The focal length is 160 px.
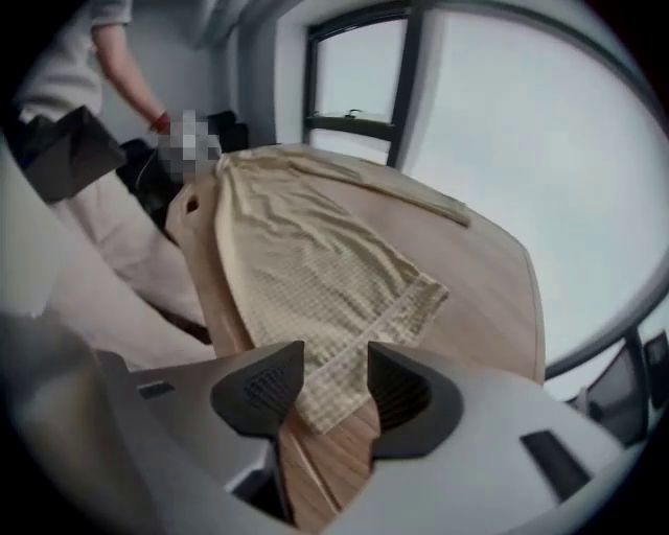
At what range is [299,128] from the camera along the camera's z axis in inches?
43.44

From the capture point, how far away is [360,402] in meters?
0.098

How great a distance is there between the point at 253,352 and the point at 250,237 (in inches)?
7.06

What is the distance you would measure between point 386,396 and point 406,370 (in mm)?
33

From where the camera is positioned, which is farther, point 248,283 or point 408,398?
point 248,283

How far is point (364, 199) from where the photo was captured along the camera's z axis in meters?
0.330

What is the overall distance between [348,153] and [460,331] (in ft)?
4.274

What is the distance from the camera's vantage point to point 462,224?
1.039 feet

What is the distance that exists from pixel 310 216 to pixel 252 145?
74.23 inches

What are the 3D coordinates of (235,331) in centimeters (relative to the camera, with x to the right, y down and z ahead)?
(-9.8, 6.6, 13.3)

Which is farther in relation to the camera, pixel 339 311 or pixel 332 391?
pixel 339 311

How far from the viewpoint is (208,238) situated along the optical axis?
21.2 centimetres

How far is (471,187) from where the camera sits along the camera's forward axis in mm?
603

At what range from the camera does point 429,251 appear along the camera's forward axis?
0.748ft

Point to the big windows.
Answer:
(503, 157)

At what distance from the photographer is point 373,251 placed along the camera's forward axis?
21.2 centimetres

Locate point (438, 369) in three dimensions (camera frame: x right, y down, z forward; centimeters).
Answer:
(5.0, 5.0, 5.9)

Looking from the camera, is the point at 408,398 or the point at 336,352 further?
the point at 336,352
